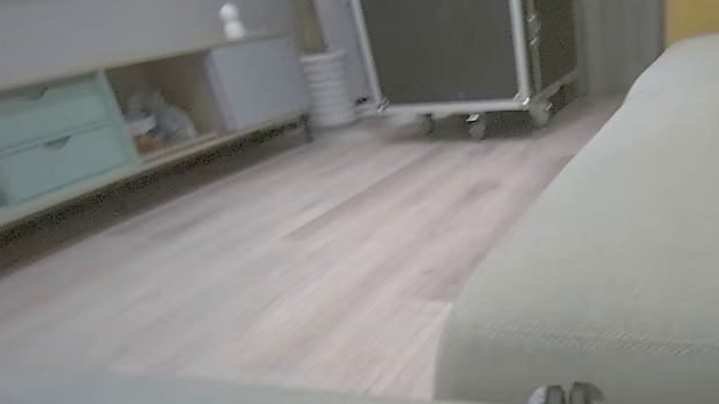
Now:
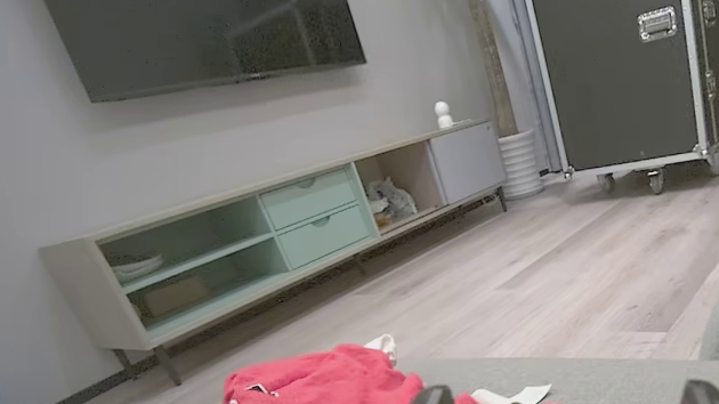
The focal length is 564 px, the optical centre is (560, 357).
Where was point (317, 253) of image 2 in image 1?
[52, 183]
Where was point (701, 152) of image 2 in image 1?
[522, 102]
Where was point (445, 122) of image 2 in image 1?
[234, 31]
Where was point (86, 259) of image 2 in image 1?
out of view
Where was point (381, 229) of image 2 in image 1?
[144, 156]
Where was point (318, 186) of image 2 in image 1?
[52, 99]
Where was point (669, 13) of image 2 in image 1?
out of view
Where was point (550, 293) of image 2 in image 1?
[342, 249]
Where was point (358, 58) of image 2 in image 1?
out of view
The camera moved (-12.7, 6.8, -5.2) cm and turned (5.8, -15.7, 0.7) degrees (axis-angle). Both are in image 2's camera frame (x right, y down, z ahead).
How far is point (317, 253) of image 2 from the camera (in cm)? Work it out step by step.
Match in image 1: (52, 183)
Lens distortion: too large to triangulate
Depth ≈ 214.9 cm
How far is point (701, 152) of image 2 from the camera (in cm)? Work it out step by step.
Match in image 1: (522, 102)
Lens distortion: small
Without the rotation = (522, 102) rotated by (-5.8, 15.7, -0.7) degrees = (674, 164)
Disparity in x = 674 - 701 = -27 px
Pixels from centre = 674 - 560 = 114 px
Depth = (focal length * move right - pixels from centre * move ahead) / disparity = (564 * (-12.7) - 114 * (-5.2)) / (-27) = (-7162.8 - (-592.8)) / (-27) = -6570 / (-27) = 243.3 cm
